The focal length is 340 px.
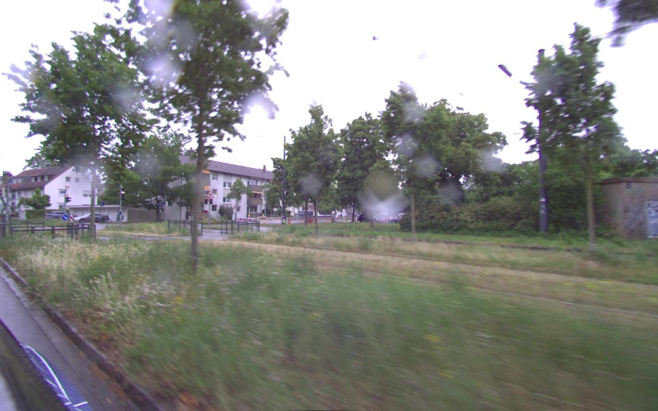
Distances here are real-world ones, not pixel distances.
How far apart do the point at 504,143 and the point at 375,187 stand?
36.4ft

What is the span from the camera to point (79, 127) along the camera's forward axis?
964cm

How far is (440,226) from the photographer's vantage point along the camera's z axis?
81.2 ft

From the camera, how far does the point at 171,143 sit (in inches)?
1920

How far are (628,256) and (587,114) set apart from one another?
13.4ft

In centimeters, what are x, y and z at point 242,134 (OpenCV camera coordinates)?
(-192, -161, 803)

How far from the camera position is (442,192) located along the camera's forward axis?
89.6 feet

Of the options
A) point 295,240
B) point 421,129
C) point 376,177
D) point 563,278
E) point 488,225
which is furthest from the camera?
point 376,177

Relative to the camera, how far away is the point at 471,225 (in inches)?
929

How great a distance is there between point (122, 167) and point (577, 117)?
14442mm

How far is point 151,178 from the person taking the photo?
154 feet

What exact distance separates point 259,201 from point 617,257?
6387 cm

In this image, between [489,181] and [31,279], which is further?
[489,181]

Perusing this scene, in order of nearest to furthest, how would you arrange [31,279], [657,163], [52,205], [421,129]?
[31,279], [421,129], [657,163], [52,205]

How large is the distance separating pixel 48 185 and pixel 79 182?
18.3 ft

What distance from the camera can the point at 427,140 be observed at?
552 inches

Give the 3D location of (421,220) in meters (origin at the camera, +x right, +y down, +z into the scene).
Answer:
(7.44, 1.16, 26.22)

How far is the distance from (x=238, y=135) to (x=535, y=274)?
7.97 metres

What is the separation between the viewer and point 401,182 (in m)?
26.8

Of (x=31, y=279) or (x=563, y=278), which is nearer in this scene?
(x=31, y=279)

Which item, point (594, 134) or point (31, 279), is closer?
point (31, 279)

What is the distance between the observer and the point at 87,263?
7.11m

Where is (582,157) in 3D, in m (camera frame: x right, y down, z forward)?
(7.79, -1.37, 10.31)
